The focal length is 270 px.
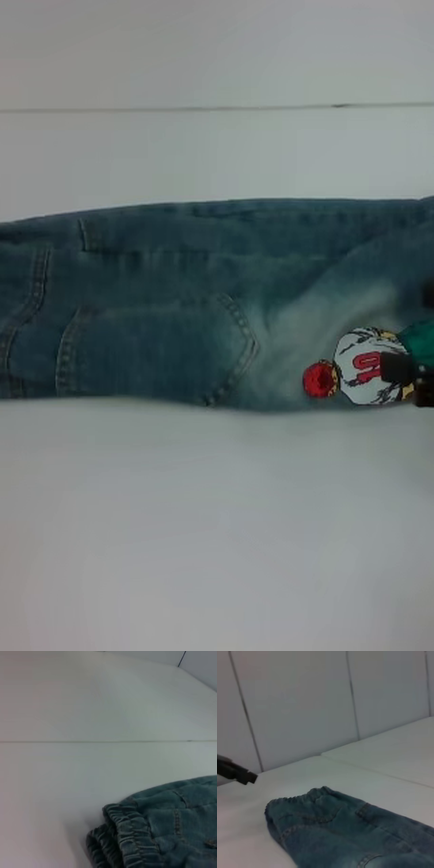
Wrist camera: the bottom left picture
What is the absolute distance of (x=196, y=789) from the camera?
431mm

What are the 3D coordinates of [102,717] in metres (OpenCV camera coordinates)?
(-0.013, -0.090, 0.589)

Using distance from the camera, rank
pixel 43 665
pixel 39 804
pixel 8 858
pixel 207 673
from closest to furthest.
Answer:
pixel 8 858 < pixel 39 804 < pixel 43 665 < pixel 207 673

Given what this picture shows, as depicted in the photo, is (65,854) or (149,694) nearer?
(65,854)

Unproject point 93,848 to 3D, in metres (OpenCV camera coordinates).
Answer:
(-0.016, 0.095, 0.295)

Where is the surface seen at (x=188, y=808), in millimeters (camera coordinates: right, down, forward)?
(114, 70, 389)

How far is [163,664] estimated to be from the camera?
1224mm

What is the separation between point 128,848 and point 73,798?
0.108 metres

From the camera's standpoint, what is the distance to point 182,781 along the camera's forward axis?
46.2 cm

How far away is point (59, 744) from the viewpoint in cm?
45.3

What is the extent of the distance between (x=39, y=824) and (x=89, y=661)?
27.89 inches

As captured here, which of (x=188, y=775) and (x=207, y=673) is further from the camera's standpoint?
(x=207, y=673)

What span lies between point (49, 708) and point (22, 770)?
203 millimetres

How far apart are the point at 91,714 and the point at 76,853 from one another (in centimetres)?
34.8

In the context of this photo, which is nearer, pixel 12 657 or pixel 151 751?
pixel 151 751

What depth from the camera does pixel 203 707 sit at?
2.918ft

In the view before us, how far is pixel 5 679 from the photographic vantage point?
59.0 cm

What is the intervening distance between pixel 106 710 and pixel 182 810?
32.6cm

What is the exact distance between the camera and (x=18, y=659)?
709mm

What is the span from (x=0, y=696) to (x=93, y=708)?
0.190m

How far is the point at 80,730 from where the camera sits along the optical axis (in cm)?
51.3

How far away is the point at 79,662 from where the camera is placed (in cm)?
86.2

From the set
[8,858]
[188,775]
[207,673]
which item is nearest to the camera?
[8,858]
